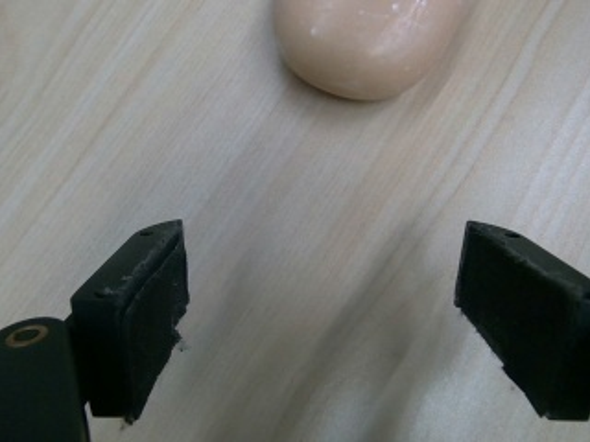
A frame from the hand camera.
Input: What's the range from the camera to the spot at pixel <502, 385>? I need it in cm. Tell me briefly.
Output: Roughly 12cm from the viewpoint.
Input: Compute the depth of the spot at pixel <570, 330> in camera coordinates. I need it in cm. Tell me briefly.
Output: 7cm.
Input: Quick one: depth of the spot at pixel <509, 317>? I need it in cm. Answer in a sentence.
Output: The depth is 8cm.
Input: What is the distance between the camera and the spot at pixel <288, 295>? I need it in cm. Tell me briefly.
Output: Somewhere near 13cm.
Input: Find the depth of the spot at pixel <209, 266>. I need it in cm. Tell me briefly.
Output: Looks like 13cm.
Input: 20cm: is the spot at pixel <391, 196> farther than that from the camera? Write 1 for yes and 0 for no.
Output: 0
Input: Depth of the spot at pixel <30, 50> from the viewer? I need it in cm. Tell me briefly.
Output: 14cm from the camera.
